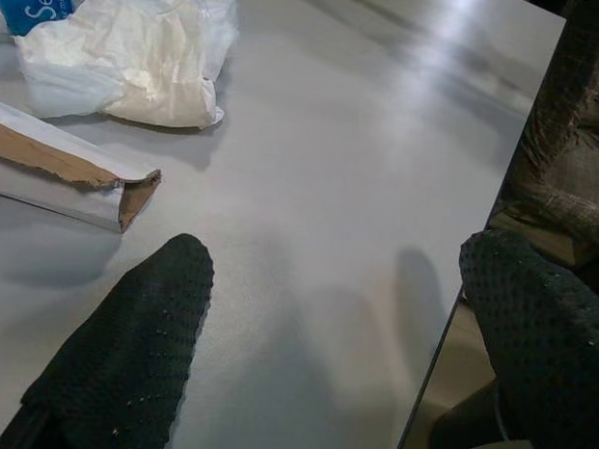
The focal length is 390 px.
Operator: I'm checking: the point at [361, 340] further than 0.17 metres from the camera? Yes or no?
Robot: no
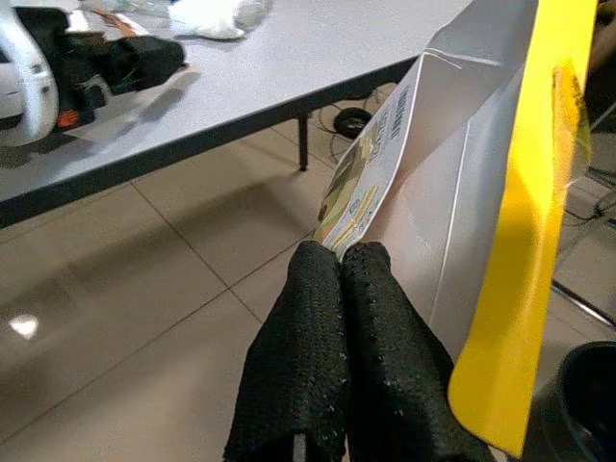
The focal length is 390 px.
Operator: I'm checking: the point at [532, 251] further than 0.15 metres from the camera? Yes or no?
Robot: no
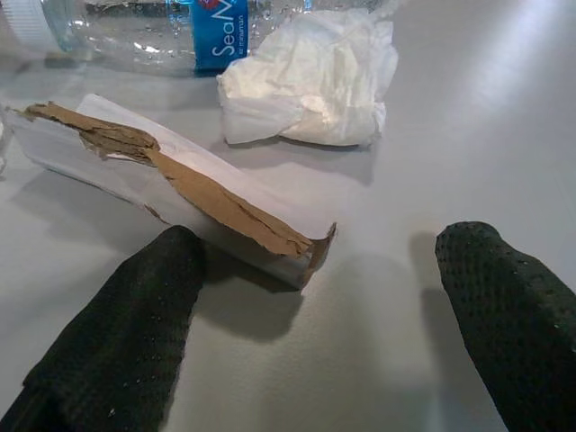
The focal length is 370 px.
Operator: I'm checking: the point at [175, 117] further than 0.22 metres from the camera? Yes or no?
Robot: no
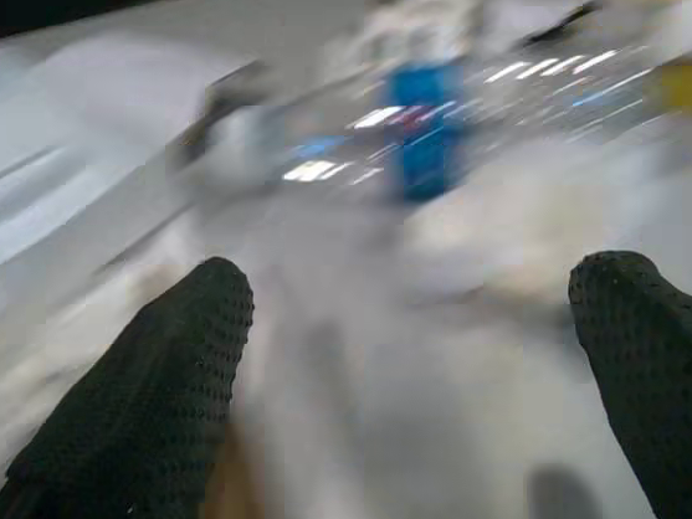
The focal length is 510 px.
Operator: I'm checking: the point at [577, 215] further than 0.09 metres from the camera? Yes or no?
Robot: yes
